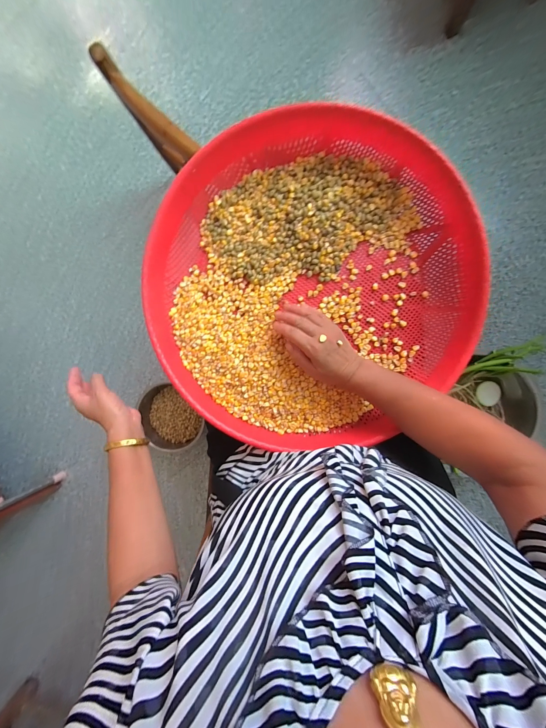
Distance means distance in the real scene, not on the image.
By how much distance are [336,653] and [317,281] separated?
40.5 cm

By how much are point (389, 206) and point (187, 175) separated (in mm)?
299

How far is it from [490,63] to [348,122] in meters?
0.789

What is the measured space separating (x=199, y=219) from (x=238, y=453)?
382 millimetres

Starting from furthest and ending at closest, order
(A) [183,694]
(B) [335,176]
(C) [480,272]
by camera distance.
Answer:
(B) [335,176]
(C) [480,272]
(A) [183,694]

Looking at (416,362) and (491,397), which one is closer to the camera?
(416,362)

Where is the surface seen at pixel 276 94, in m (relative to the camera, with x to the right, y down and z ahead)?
(0.011, -0.820, 0.805)

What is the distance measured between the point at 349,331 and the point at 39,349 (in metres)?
1.043

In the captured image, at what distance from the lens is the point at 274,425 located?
0.424 meters

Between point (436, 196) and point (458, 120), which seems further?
point (458, 120)

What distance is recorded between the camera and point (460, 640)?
149 millimetres

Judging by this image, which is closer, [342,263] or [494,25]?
[342,263]

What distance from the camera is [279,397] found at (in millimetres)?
419

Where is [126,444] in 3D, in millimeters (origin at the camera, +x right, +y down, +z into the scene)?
(-212, 116, 382)

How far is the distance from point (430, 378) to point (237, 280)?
334mm

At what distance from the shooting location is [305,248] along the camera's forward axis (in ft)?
1.339

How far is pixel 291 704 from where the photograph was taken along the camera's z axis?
13.8 centimetres

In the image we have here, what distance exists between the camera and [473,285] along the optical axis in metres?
0.355

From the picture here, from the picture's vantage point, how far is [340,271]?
418 millimetres

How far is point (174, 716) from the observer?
144 millimetres

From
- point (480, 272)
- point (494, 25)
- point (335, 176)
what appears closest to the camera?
point (480, 272)

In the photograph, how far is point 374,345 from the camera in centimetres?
42.1

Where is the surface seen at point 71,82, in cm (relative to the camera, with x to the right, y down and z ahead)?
(-65.6, -91.8, 86.1)
